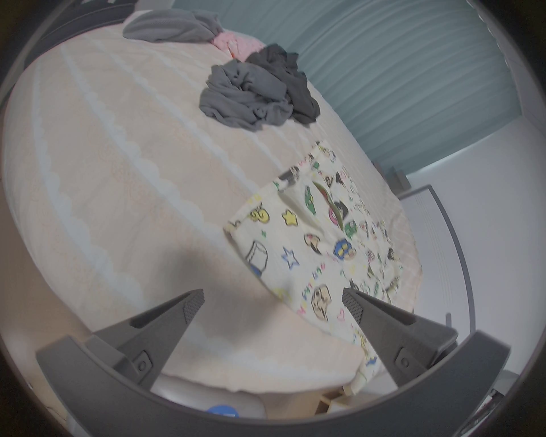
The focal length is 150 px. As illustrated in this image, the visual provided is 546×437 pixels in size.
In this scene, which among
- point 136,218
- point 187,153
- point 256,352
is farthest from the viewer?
point 187,153

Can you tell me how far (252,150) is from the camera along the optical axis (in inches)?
7.74

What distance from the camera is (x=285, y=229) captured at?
176 millimetres

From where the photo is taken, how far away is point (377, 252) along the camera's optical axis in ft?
1.19

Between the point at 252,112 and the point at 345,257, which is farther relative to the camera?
the point at 345,257

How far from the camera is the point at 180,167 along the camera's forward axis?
124 mm

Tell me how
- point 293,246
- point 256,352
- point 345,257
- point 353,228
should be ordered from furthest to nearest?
point 353,228 → point 345,257 → point 293,246 → point 256,352

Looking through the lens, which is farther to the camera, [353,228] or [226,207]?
[353,228]

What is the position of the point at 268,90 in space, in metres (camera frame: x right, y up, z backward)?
(-0.006, 0.203, -0.188)

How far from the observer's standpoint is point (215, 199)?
0.14 meters

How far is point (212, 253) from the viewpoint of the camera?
119mm

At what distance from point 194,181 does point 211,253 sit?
0.232 ft

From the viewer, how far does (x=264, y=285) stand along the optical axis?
137 mm

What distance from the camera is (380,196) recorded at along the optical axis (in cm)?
79.1

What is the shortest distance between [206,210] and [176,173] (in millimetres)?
46

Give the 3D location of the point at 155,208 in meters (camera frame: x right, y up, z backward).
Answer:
(-0.095, 0.008, -0.100)

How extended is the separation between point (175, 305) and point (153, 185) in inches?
3.87

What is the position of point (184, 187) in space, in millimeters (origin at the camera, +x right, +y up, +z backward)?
(-81, 29, -121)

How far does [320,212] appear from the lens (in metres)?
0.23

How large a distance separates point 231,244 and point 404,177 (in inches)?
77.30

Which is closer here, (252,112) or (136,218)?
(136,218)

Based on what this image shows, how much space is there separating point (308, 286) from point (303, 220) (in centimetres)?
8.7

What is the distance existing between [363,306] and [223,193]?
0.15m
